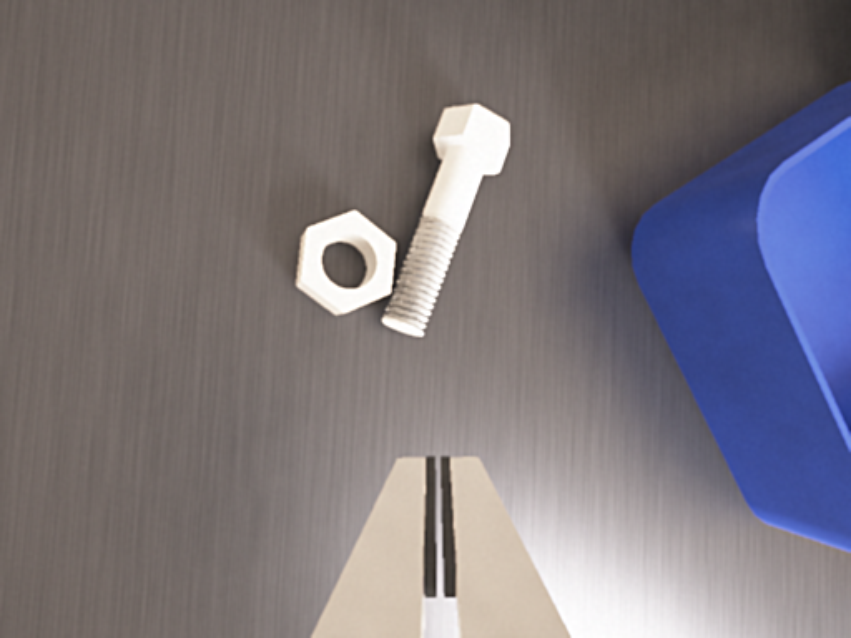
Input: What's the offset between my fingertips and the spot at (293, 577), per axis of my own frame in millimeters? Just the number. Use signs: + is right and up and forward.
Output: (-62, -108, 81)
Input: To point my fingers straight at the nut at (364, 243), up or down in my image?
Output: up
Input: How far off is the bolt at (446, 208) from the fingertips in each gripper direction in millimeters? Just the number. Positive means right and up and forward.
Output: (5, 47, 135)
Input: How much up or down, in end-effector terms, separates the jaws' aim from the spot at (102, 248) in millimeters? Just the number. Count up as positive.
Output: 34
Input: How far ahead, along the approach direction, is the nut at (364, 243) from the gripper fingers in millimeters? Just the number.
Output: 127
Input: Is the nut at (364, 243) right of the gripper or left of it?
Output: left
